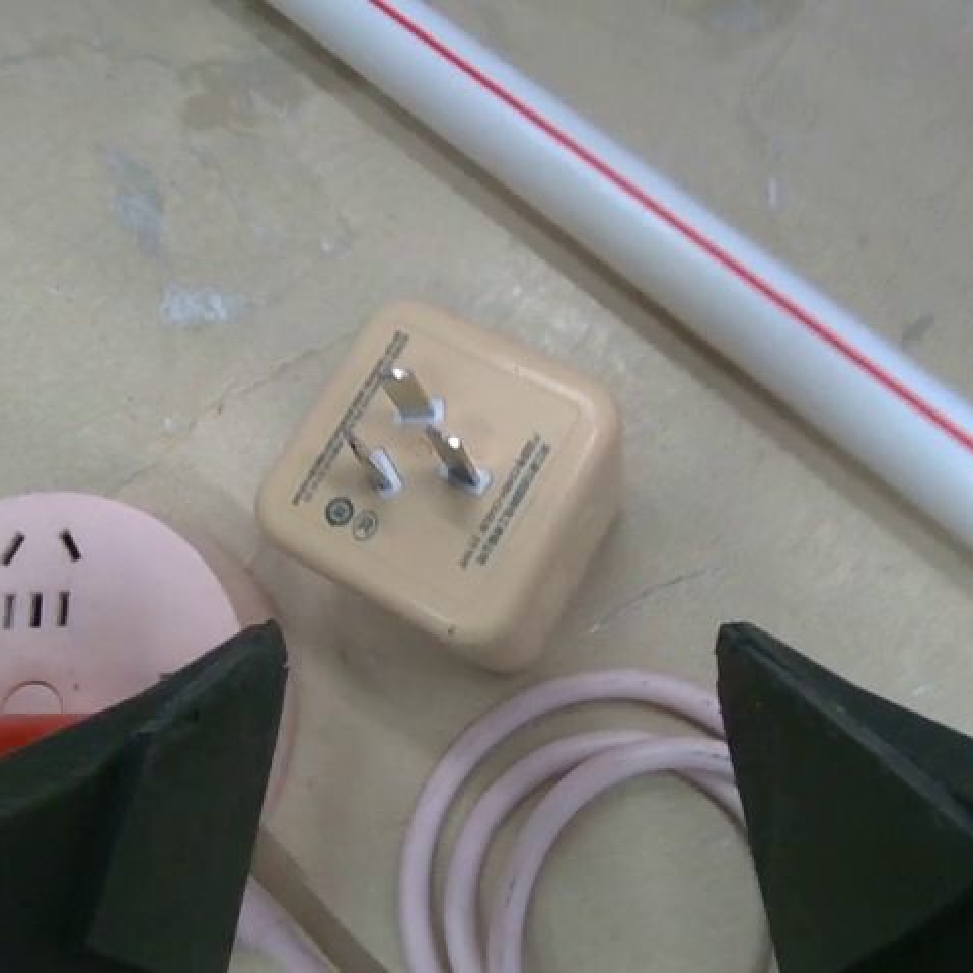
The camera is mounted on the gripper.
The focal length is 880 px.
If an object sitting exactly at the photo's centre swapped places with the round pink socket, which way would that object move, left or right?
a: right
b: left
b
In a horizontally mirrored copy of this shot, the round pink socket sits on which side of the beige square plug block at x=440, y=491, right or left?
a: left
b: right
b
